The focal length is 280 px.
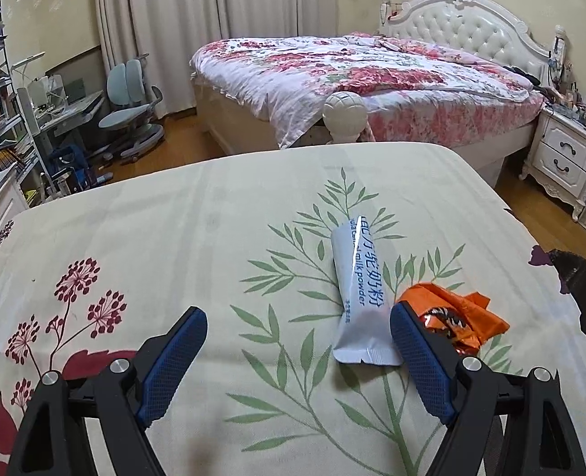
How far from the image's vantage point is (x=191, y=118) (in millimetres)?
2404

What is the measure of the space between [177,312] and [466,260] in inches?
8.67

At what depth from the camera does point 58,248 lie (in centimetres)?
23.0

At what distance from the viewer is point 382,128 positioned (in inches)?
23.74

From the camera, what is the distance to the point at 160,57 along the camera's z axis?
6.402 ft

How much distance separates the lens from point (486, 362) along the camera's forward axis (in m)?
0.129

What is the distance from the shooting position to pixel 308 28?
94.31 inches

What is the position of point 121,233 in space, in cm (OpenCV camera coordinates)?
(-17.0, -0.4, 23.8)

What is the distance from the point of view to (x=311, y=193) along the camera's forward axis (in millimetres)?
261

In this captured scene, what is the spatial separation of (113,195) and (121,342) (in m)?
0.218

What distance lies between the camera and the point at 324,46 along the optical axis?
4.008ft

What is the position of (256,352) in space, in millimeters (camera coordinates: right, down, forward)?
(-22, 67, 151)

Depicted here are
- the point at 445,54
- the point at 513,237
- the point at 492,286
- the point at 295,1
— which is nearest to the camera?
the point at 492,286

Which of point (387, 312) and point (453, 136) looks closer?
point (387, 312)

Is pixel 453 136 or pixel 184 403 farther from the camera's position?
pixel 453 136

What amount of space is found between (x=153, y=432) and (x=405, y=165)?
0.337 m

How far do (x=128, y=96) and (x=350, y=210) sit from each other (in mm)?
2423

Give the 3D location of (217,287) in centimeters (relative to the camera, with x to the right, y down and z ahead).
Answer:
(-5.3, 3.5, 18.6)

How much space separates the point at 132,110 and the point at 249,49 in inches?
42.66

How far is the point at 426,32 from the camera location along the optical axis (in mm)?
1774

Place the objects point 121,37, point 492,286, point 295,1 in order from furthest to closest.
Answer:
point 295,1 → point 121,37 → point 492,286

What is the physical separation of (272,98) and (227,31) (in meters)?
2.322

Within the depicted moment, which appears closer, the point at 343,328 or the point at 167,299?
the point at 343,328
